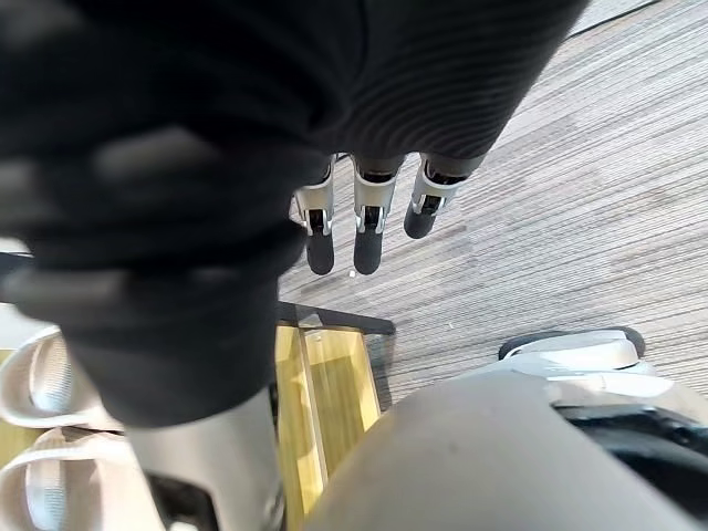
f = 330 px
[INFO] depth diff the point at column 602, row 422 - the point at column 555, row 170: -0.391 metres
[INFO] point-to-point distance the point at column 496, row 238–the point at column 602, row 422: 0.461 metres
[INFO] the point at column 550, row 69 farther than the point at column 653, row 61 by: 0.070 metres
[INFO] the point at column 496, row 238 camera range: 0.531 metres
